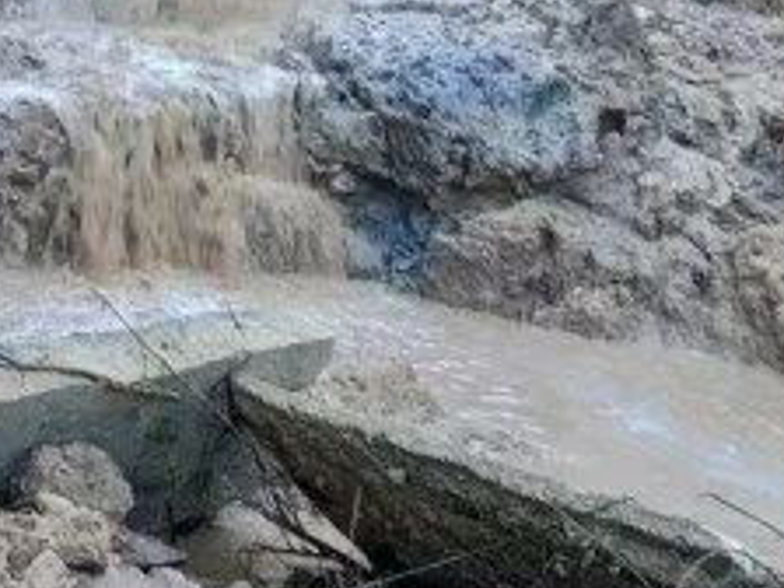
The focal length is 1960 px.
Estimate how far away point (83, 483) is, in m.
4.73
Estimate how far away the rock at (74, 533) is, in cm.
443.4
